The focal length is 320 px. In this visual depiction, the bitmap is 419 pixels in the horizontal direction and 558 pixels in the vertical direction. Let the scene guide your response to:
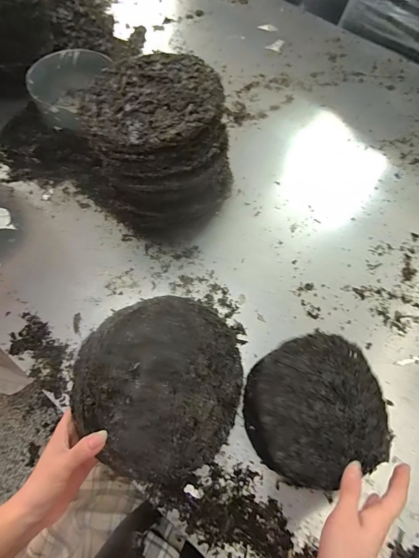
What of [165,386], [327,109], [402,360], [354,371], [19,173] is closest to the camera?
[165,386]

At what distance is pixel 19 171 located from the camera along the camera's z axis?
0.648 meters

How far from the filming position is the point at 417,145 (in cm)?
73.3

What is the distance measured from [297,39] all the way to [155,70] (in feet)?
2.005

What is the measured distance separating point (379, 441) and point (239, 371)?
0.217 m

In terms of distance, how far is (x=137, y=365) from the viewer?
0.353 meters

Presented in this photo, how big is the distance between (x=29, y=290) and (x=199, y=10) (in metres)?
0.906

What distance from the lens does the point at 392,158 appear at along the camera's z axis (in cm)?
71.7

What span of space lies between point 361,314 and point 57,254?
0.559m

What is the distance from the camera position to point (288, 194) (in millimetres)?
669

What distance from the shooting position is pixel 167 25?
868 mm

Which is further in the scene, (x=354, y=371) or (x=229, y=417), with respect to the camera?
(x=354, y=371)

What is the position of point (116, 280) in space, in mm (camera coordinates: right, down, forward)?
(-165, 2, 568)

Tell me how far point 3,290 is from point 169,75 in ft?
1.463

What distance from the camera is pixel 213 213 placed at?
2.069ft

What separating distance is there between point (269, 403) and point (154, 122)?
0.409 m

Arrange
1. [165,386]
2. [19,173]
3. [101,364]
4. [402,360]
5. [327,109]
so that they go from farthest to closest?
[327,109], [19,173], [402,360], [165,386], [101,364]

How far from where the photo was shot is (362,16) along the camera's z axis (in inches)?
48.10

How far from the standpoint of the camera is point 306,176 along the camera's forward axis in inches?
27.13

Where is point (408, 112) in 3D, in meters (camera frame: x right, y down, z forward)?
(0.486, -0.408, 0.780)

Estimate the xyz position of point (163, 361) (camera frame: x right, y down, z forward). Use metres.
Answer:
(-0.053, 0.096, 0.372)

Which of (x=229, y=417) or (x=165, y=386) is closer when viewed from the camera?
(x=165, y=386)
